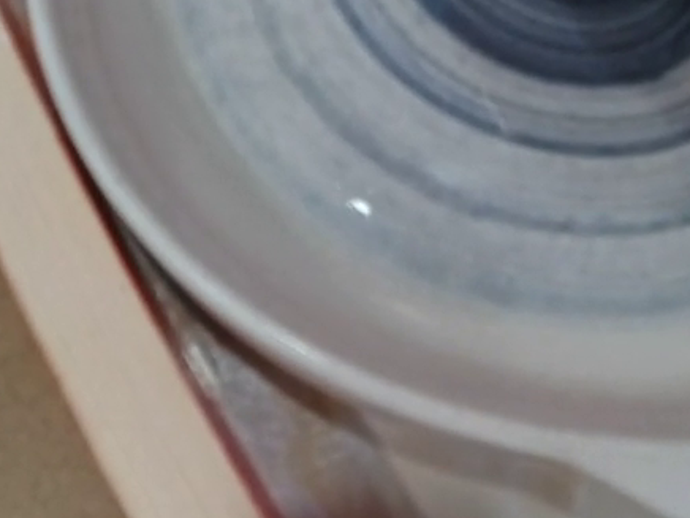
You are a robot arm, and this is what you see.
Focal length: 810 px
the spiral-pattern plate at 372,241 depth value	5 in
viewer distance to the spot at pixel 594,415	4 in
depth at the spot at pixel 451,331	5 in
